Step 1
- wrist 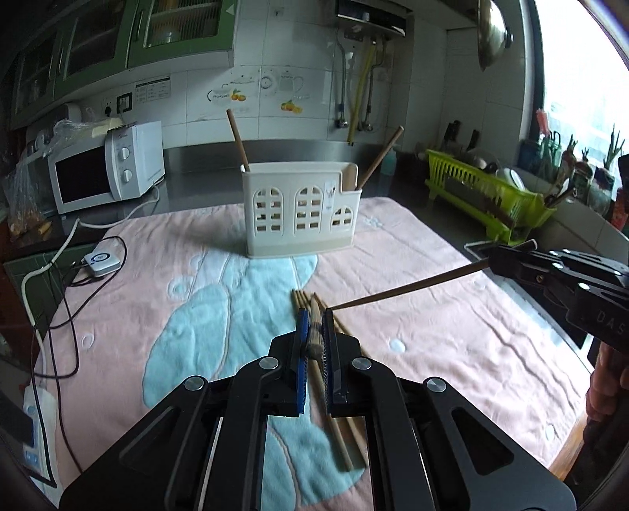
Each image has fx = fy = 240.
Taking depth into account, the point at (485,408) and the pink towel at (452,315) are 6.1 in apart.
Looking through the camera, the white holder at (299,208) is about 14.4 in away.
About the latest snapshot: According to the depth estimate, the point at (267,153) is 40.5 in from the camera.
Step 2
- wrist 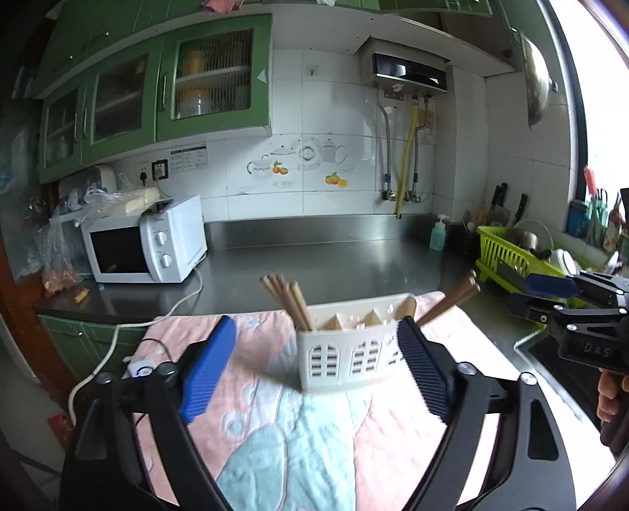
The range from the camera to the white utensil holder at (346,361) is 12.9 in.
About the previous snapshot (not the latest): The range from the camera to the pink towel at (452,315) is 12.1 in.
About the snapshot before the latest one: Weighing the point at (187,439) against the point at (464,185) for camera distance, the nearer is the point at (187,439).
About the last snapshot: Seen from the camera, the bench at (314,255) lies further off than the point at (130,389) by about 35.5 in.
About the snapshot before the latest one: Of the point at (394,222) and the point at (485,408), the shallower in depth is the point at (485,408).
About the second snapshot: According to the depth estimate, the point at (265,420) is 11.9 in from the camera.
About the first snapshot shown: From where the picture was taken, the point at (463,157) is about 28.6 in away.
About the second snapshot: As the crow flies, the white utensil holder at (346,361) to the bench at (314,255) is 25.8 in.
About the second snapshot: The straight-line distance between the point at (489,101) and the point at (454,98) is 9.1 in.
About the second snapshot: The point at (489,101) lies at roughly 30.6 in from the camera.
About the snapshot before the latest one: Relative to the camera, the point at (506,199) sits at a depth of 20.3 in.
